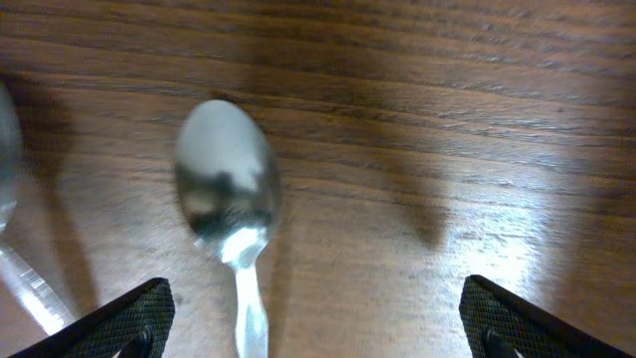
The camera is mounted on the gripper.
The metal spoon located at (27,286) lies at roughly 0.112 m from the camera.
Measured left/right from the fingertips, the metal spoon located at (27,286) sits 0.101 m left.
